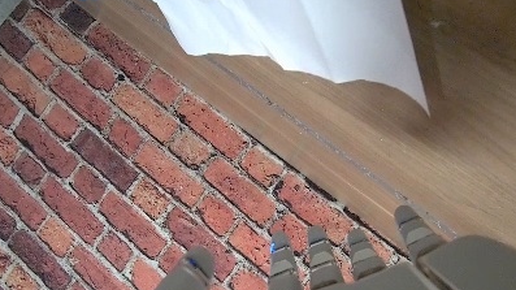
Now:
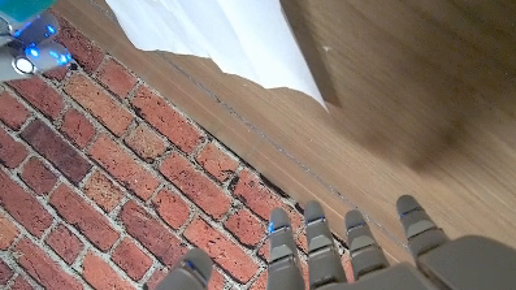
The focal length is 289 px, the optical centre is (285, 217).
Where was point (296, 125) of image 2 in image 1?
[366, 124]
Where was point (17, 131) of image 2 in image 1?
[68, 142]
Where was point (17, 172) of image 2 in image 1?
[69, 181]
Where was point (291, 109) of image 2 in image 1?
[362, 106]
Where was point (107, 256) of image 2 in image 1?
[155, 263]
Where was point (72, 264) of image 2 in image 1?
[122, 271]
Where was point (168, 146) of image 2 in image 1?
[212, 152]
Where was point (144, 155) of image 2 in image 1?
[189, 161]
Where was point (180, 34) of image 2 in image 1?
[235, 32]
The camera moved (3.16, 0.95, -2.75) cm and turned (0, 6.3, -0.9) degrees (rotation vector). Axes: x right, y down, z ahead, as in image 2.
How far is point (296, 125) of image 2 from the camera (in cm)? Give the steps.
In image 1: (366, 124)
Lens distortion: small, but non-square pixels can throw off triangulation
Estimated depth ~ 28.5 cm
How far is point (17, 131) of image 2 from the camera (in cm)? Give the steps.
In image 1: (68, 142)
Lens distortion: small, but non-square pixels can throw off triangulation
Estimated depth ~ 65.9 cm
